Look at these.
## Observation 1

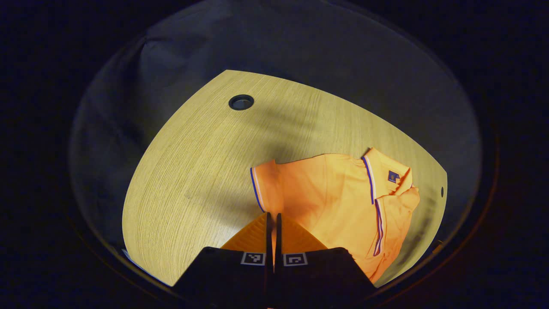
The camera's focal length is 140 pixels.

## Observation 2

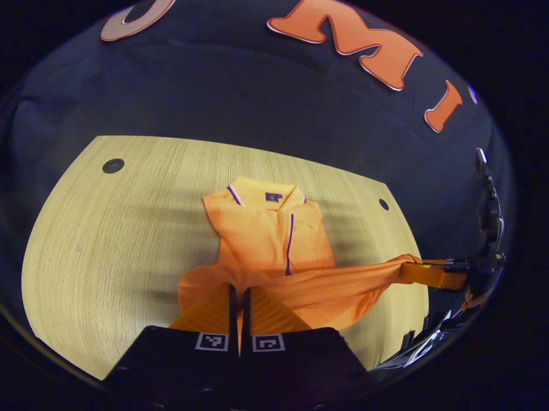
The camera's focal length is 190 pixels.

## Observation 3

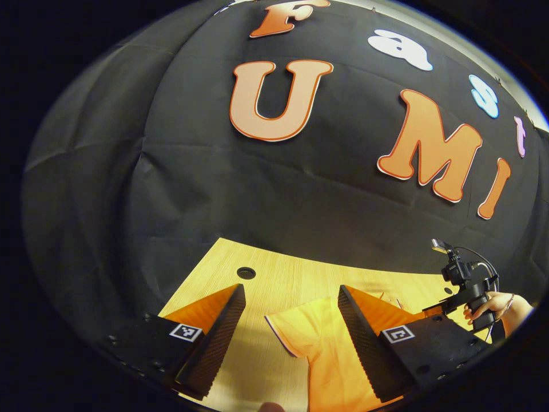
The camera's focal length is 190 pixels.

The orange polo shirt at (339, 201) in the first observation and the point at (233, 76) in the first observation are 42.6 centimetres apart.
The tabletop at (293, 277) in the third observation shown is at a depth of 48.6 centimetres.
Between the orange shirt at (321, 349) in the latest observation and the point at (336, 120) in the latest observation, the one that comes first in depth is the orange shirt at (321, 349) in the latest observation.
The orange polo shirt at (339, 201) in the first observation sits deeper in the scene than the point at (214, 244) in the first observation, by 4.2 centimetres.
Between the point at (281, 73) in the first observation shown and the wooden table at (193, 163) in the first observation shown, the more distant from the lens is the point at (281, 73) in the first observation shown.
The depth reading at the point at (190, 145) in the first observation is 21.6 centimetres.
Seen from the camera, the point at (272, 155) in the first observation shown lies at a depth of 22.3 centimetres.
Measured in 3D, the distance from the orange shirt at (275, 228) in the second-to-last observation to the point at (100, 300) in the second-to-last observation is 34.4 centimetres.
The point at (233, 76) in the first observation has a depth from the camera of 31.5 centimetres.
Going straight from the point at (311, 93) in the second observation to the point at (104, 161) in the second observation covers 53.4 centimetres.
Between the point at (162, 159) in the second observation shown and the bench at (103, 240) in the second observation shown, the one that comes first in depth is the bench at (103, 240) in the second observation shown.
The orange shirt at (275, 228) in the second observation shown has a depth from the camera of 34.6 centimetres.
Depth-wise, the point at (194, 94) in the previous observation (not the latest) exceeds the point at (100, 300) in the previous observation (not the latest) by 17.3 centimetres.
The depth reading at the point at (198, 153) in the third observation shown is 51.3 centimetres.
